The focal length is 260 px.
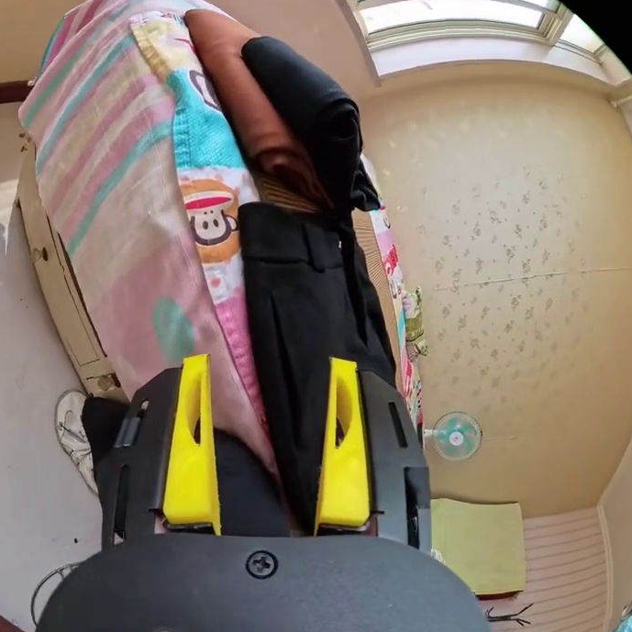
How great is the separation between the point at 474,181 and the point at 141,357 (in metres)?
2.203

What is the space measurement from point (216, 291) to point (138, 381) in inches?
8.23

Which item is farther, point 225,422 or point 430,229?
point 430,229

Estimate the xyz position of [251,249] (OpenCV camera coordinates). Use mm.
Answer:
(-67, -72, 270)

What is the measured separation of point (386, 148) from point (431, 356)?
1672 mm

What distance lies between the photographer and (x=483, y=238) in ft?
5.625

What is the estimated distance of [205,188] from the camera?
230mm

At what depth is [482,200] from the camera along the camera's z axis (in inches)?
64.61

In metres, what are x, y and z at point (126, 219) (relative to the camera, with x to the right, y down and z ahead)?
(-0.200, -0.116, 0.227)

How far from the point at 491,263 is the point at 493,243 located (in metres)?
0.152

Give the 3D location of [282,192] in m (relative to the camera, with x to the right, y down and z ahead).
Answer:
(-0.040, -0.170, 0.337)

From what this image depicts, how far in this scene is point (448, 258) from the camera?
1.851m

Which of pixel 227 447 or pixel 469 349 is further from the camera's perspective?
pixel 469 349

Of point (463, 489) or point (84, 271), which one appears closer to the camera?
point (84, 271)

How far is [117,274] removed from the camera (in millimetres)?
254

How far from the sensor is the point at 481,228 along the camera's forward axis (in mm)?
1702

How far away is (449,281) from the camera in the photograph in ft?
6.207

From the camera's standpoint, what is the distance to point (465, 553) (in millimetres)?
1646

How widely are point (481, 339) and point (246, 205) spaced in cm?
219.1

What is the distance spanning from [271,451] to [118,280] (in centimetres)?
29.3

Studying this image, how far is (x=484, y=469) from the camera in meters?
2.120
